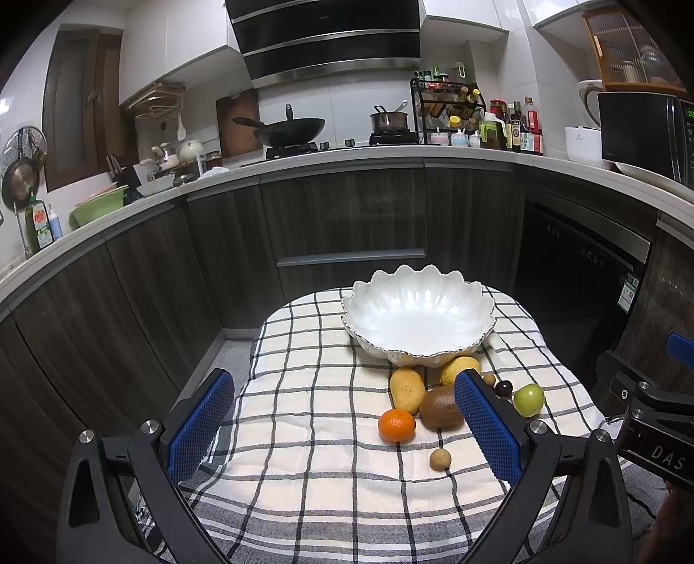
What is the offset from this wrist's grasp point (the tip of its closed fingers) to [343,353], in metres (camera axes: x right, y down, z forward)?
(-0.001, 0.070, 0.344)

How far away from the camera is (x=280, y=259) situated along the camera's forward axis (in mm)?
1048

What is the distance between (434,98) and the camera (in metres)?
0.959

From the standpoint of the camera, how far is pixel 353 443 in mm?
313

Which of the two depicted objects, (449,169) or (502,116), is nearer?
(449,169)

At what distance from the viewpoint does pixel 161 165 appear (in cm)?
117.6

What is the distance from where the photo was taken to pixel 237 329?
49.85 inches

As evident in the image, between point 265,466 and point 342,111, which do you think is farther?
point 342,111

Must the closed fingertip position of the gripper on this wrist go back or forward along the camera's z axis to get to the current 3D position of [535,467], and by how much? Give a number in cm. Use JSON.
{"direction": "back", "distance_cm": 8.5}

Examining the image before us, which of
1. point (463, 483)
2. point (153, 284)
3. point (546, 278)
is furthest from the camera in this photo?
point (153, 284)

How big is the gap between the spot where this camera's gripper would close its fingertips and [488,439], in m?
0.078

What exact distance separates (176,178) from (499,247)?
5.263 ft

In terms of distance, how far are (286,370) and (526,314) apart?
51.7 cm

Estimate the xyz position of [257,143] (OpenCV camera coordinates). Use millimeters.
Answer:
(-493, -866, 1290)

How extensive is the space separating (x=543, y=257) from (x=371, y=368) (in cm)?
74.8

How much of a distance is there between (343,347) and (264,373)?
0.153 meters

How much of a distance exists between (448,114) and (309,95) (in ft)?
2.439

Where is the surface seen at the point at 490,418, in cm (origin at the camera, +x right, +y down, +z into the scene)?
(5.0, 4.2, 7.4)

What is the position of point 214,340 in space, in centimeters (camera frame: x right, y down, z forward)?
(-63.8, 22.4, 120.0)

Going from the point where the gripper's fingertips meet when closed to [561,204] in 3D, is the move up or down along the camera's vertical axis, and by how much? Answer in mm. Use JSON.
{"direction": "up", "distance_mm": 309}

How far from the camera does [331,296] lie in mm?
655

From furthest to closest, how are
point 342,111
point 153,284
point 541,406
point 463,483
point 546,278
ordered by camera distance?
point 342,111 → point 153,284 → point 546,278 → point 541,406 → point 463,483

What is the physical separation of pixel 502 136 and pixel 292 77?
1095mm

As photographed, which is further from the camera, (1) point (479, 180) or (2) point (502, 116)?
(2) point (502, 116)

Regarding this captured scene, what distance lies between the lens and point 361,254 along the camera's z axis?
3.320 ft

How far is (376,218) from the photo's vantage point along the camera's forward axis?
0.936 m

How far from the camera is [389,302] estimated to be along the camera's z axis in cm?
57.1
